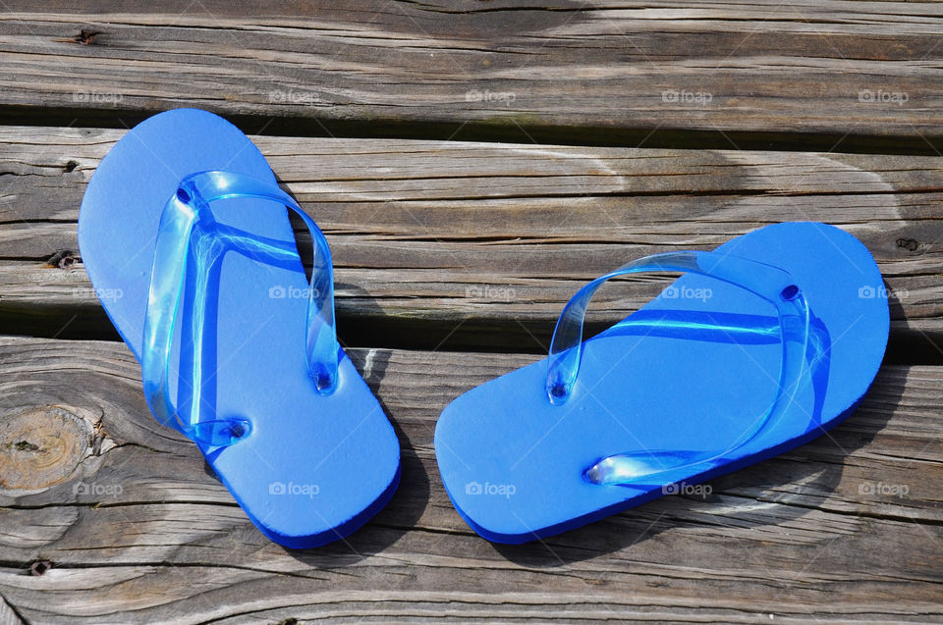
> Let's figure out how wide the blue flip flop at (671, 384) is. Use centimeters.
11.9 cm.
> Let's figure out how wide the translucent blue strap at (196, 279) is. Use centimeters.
9.4 cm.
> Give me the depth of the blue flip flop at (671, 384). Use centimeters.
65.3 cm.
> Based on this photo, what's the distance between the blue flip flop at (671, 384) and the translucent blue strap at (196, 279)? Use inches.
10.2 in.
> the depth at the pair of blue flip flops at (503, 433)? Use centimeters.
63.8 cm.
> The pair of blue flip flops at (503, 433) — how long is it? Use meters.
0.393 m.
